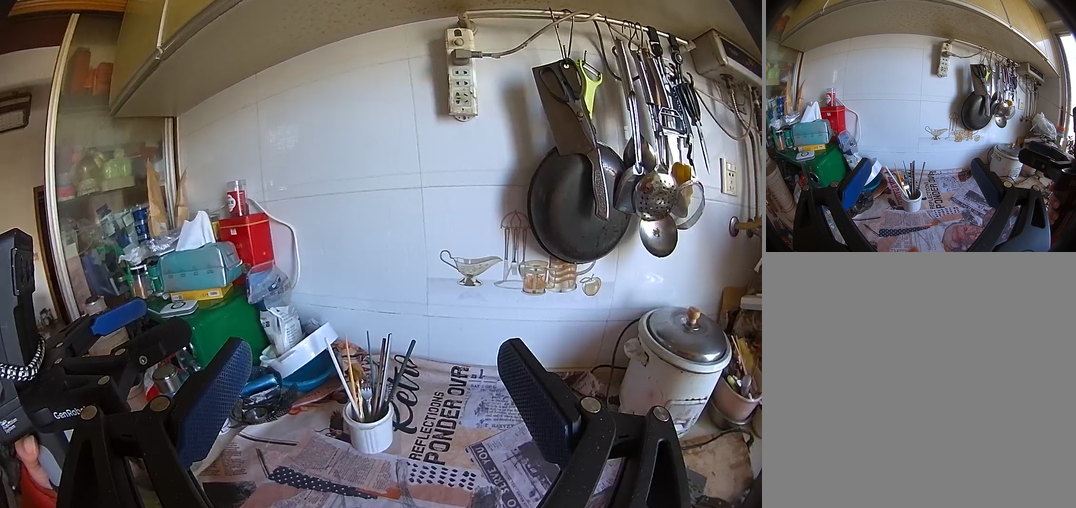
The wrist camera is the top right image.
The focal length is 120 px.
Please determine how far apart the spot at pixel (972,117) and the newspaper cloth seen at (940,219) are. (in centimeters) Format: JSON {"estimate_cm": 52.5}
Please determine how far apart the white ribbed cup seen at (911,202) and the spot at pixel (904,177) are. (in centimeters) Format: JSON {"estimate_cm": 28.6}
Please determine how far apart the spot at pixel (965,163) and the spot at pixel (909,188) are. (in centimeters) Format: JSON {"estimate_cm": 43.9}
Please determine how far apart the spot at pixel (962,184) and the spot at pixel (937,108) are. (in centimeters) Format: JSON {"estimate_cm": 47.6}
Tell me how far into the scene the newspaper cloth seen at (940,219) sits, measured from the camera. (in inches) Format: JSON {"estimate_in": 15.2}
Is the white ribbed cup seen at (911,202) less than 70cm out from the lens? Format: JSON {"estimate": true}
